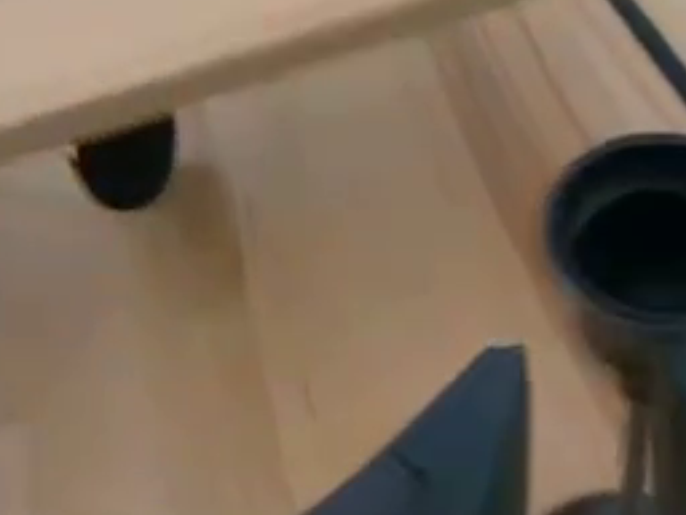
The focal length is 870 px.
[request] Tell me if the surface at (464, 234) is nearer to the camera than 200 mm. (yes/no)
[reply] no
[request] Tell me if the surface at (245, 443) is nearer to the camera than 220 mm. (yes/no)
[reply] no
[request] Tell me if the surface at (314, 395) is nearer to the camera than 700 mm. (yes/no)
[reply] yes
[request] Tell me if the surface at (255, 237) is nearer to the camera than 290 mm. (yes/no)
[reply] no
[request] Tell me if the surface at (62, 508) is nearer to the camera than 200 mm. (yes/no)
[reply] no
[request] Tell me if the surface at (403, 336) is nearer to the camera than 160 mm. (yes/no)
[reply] no
